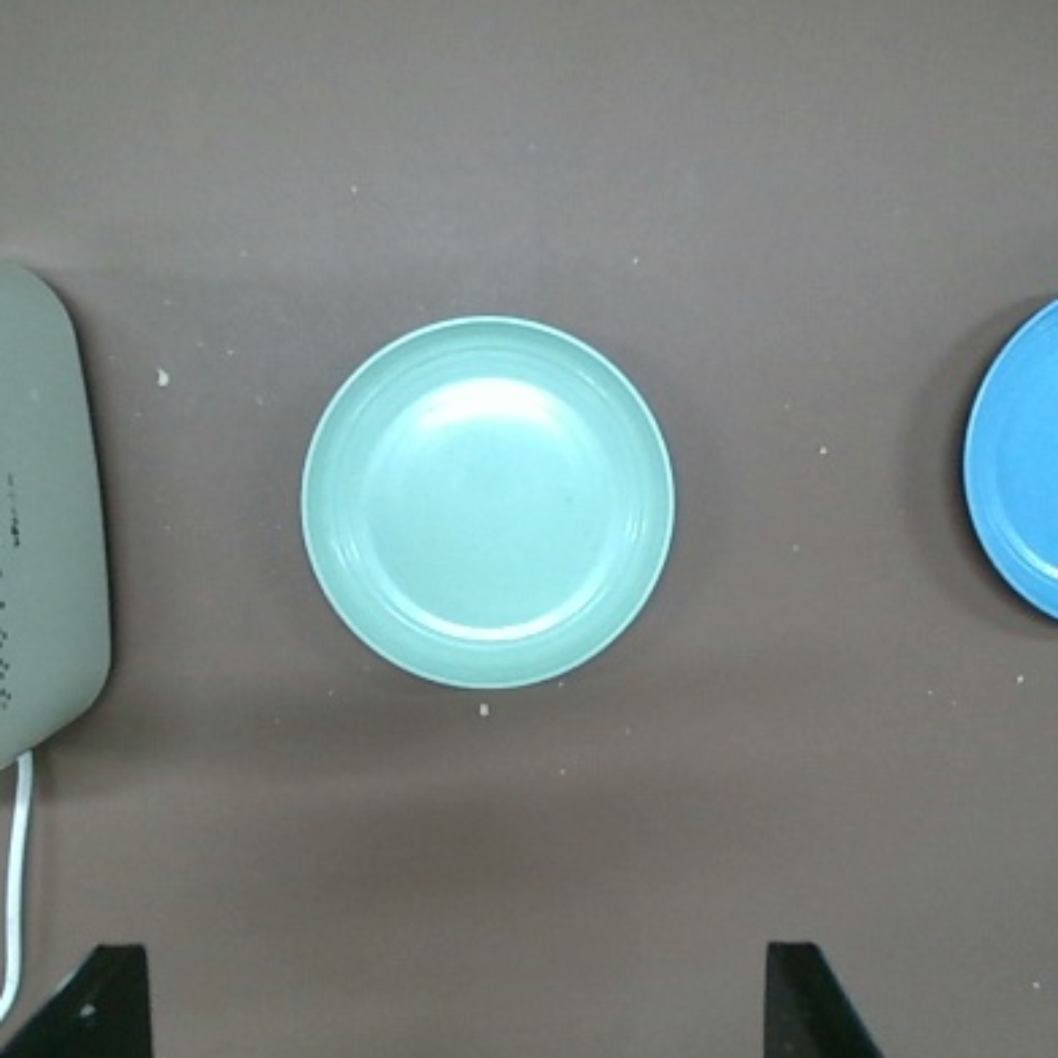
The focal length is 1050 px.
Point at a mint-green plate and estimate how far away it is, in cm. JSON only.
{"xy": [484, 479], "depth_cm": 57.5}
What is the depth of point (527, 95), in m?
0.556
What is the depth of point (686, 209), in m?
0.568
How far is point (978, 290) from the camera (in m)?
0.580
